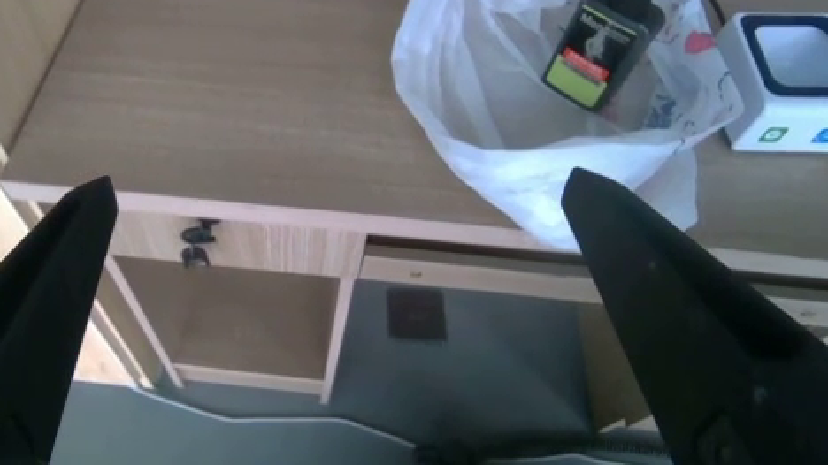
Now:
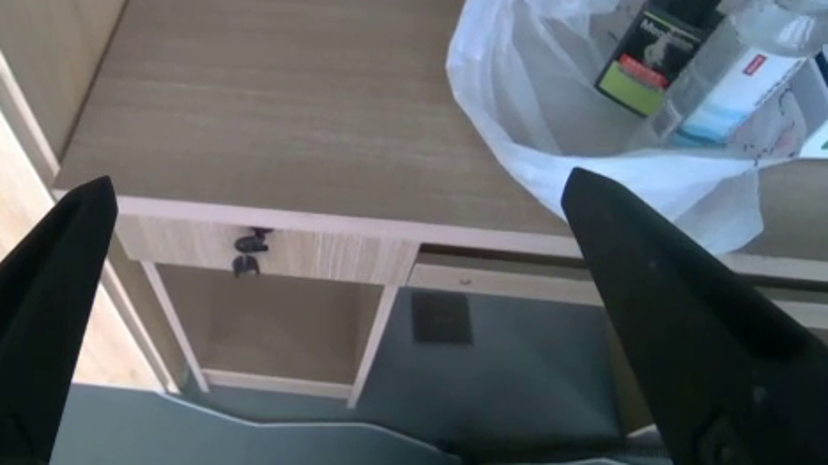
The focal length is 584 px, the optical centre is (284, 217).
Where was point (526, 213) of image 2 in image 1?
[464, 204]
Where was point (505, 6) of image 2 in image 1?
[454, 0]
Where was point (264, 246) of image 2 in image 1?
[211, 237]
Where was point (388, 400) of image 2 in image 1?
[362, 396]
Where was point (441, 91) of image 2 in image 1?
[386, 84]
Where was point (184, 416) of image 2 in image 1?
[160, 411]
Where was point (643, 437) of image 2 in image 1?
[613, 433]
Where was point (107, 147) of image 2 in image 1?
[56, 139]
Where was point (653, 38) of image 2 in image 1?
[592, 31]
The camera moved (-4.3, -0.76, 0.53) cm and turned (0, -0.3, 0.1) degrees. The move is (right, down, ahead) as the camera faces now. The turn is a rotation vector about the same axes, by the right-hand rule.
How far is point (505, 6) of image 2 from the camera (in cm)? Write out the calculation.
In image 1: (454, 0)
Lens distortion: small
Without the rotation = (454, 0) rotated by (0, 0.3, -0.1) degrees = (457, -1)
Shift in x = 457 - 505 = -48 px
Pixels from centre = 457 - 284 = 173 px
Depth = (focal length * move right - pixels from centre * move ahead) / shift = (584 * (-4.3) - 173 * 0.53) / (-48) = (-2511.2 - 91.69) / (-48) = -2602.89 / (-48) = 54.2 cm
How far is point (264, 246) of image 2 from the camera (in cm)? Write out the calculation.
In image 1: (211, 237)
Lens distortion: small
Without the rotation = (211, 237) rotated by (0, 0.3, -0.1) degrees = (214, 237)
Shift in x = 214 - 264 = -50 px
Pixels from centre = 214 - 284 = -70 px
Depth = (focal length * move right - pixels from centre * move ahead) / shift = (584 * (-4.3) - (-70) * 0.53) / (-50) = (-2511.2 - (-37.1)) / (-50) = -2474.1 / (-50) = 49.5 cm
